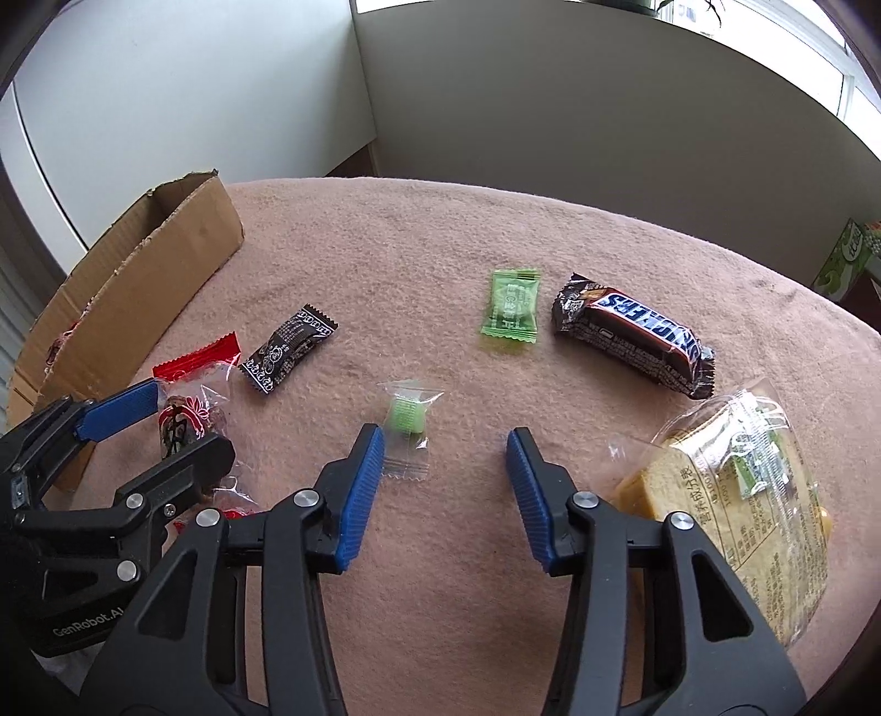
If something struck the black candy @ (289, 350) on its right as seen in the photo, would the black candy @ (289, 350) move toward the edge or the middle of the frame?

The edge.

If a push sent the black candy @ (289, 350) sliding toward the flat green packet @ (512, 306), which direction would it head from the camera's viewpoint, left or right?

Right.

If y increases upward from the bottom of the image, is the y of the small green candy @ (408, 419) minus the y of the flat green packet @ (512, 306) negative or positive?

Negative.

